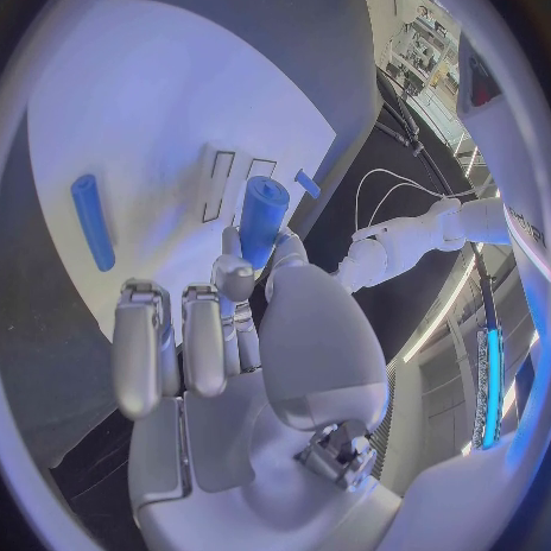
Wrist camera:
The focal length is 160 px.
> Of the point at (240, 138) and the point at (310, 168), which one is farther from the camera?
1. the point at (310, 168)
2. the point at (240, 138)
1
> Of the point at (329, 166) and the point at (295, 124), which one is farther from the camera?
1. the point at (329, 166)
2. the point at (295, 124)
1
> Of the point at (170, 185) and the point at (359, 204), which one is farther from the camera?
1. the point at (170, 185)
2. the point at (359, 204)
2
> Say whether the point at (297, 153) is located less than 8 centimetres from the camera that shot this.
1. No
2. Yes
1
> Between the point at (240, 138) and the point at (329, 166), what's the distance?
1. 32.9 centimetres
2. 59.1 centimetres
1
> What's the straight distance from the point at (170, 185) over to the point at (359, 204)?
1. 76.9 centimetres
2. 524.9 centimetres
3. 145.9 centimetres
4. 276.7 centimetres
1
